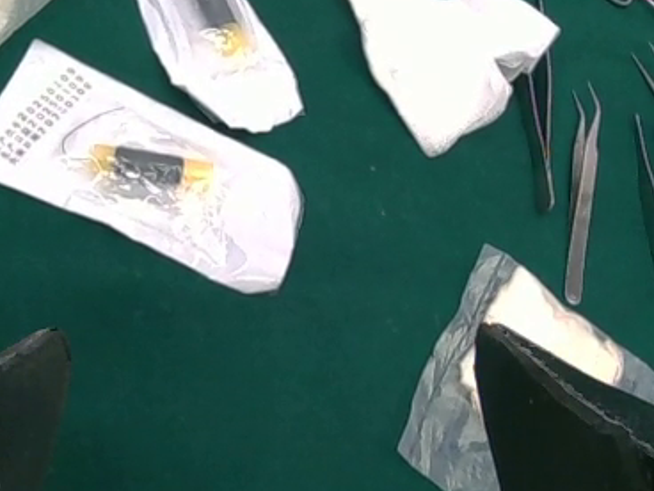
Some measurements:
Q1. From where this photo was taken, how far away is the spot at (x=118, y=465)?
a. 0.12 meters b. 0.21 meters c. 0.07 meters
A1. b

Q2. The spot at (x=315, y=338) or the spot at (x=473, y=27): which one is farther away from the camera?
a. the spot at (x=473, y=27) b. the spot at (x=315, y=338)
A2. a

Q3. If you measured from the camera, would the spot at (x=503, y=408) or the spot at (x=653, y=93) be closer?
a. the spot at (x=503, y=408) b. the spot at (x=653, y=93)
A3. a

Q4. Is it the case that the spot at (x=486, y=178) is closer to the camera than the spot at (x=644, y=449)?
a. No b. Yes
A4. a

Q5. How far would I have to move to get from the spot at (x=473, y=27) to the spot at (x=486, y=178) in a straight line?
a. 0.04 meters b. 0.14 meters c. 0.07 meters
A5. c

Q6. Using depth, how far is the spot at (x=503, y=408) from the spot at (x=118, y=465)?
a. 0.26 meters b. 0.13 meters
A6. b

